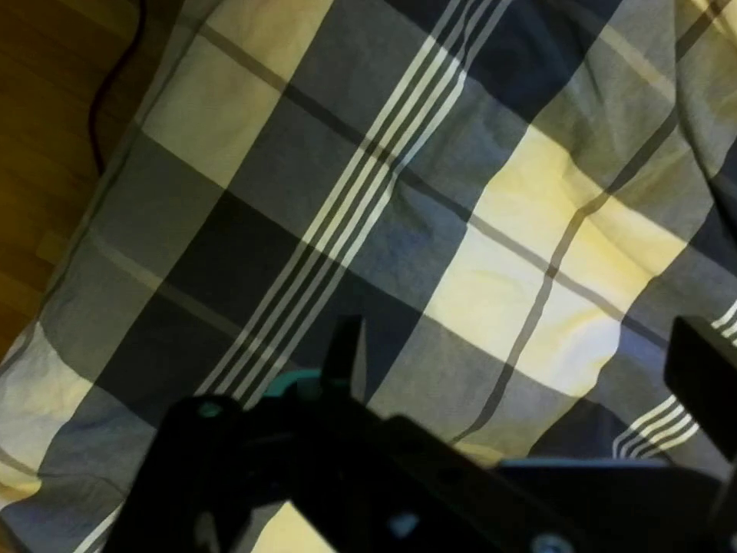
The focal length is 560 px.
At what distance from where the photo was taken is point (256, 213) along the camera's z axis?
379 mm

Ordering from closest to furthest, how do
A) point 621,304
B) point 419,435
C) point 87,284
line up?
point 419,435, point 87,284, point 621,304

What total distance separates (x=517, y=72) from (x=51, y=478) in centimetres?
41.0

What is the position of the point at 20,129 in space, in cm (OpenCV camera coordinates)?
(-65.1, -27.6, 110.7)

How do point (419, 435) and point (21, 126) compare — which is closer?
point (419, 435)

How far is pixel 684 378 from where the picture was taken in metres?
0.145

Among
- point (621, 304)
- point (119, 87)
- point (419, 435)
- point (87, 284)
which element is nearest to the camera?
point (419, 435)

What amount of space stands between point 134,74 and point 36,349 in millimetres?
821

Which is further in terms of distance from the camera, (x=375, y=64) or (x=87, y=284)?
(x=87, y=284)

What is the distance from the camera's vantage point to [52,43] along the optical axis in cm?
106.2

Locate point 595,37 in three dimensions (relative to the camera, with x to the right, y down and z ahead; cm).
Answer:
(14.5, -15.3, 35.3)

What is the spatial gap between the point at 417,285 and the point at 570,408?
0.527 feet

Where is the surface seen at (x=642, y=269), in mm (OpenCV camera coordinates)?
(209, -6, 415)

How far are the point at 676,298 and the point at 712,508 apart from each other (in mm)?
394

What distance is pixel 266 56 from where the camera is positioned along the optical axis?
36.5 centimetres

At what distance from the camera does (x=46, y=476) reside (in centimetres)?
39.1

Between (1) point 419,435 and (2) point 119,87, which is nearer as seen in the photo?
(1) point 419,435

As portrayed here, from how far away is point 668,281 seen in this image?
0.415 m

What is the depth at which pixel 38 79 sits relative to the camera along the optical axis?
3.544 ft

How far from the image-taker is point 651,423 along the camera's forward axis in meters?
0.432

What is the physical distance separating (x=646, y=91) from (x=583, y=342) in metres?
0.181

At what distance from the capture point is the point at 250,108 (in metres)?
0.371

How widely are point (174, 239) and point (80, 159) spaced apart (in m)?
0.869
